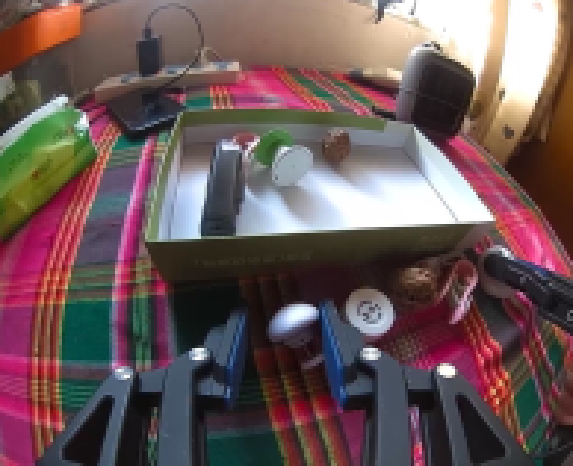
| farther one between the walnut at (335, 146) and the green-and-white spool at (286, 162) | walnut |
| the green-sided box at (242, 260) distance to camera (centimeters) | 12.3 |
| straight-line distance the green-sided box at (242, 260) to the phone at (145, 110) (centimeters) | 25.3 |
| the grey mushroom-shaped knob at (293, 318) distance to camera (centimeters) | 10.5 |
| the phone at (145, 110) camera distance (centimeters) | 24.9 |
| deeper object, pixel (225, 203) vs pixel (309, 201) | pixel (309, 201) |
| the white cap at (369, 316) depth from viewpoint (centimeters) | 11.4 |
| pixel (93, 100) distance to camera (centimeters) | 30.6 |
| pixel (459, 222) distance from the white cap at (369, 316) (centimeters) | 15.4 |
